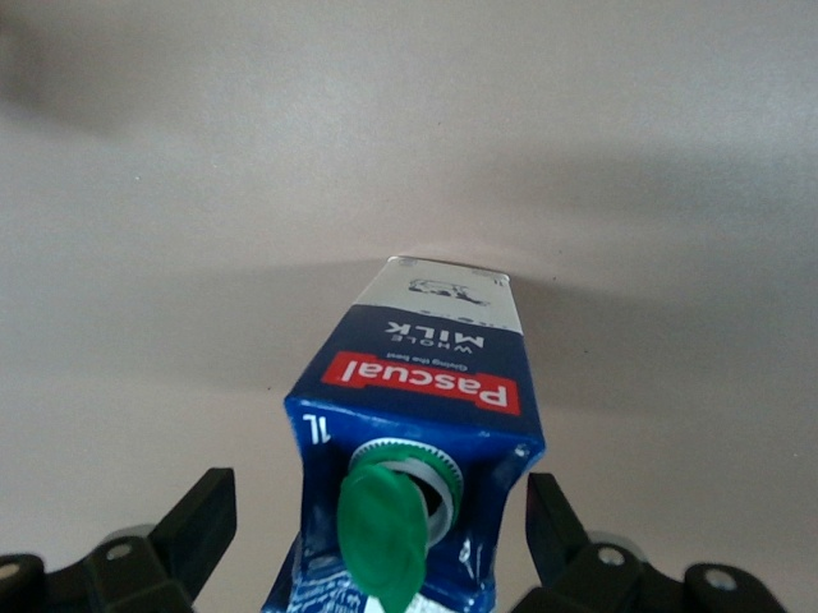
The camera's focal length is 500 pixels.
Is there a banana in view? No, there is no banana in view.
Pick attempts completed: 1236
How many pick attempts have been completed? 1236 pick attempts
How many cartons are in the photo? There is one carton.
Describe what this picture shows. A blue and white Pascual whole milk carton with its green cap flipped open stands on a plain pale surface, between two black gripper fingers.
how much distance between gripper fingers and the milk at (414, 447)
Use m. Around 0.045 m
